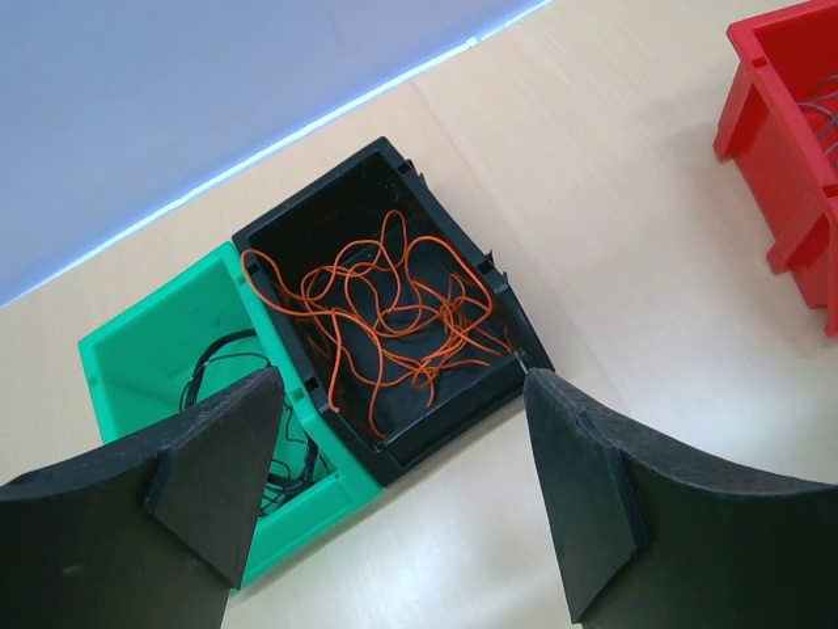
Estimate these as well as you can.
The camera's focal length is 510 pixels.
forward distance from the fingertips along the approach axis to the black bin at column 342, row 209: 195 millimetres.
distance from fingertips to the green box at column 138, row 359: 276 millimetres.
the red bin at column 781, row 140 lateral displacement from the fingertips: Right 205 millimetres.
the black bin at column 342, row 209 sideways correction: Left 48 millimetres.
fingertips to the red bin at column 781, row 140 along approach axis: 173 millimetres.
